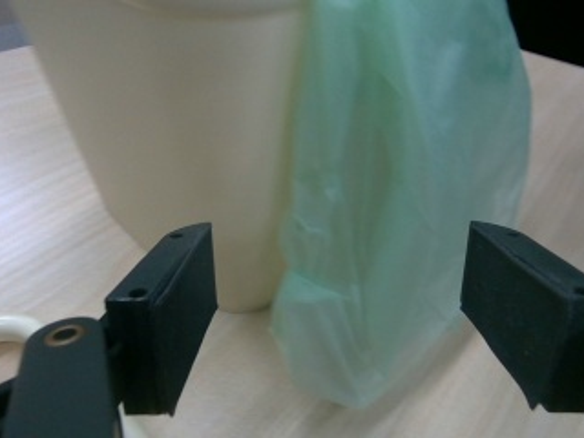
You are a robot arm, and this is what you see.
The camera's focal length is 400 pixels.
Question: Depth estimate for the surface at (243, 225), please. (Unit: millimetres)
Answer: 153

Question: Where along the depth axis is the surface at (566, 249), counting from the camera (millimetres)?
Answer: 236

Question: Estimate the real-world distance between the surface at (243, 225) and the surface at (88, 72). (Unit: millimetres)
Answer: 80

